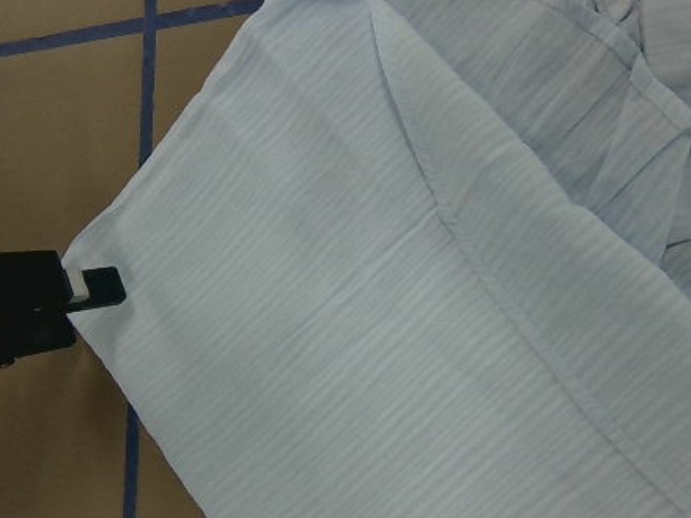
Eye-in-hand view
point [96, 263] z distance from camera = 46.1 cm.
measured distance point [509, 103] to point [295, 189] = 12.4 cm.
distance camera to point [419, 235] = 37.1 cm.
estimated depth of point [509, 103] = 35.6 cm.
